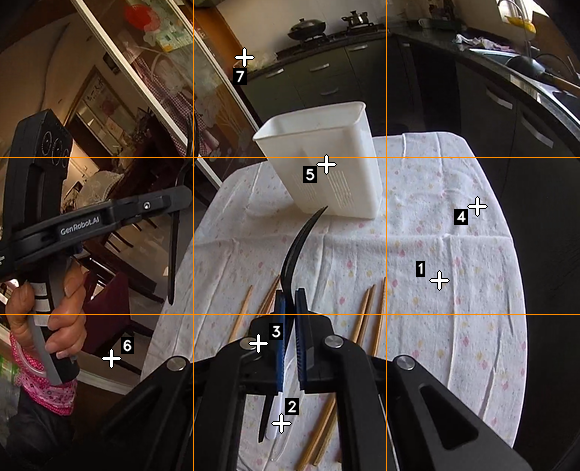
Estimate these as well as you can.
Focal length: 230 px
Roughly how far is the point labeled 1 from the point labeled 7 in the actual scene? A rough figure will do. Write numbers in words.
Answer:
two hundred one centimetres
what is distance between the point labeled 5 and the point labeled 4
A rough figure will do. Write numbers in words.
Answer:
twenty-three centimetres
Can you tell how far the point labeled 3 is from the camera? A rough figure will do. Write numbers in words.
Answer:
eight centimetres
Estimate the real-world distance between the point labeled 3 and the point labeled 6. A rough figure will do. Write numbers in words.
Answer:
one hundred fifty-nine centimetres
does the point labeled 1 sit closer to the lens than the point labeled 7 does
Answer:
yes
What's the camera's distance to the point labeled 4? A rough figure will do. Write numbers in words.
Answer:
twenty-five centimetres
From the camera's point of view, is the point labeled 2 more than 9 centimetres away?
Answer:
yes
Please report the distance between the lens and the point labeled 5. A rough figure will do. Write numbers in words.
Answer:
twenty-seven centimetres
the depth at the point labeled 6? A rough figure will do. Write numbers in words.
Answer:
ninety-seven centimetres
